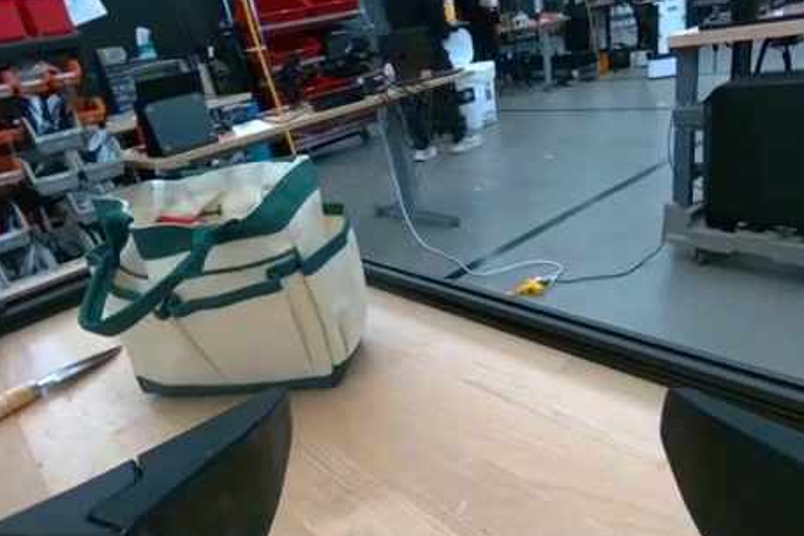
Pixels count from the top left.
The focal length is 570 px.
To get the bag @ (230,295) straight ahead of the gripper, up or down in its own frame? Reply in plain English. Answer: Shift down.
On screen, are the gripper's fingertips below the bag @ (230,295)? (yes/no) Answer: Yes.
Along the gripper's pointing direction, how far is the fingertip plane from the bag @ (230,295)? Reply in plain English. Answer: Approximately 9.4 in.
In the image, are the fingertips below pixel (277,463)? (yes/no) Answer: No.
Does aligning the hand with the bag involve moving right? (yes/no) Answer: no
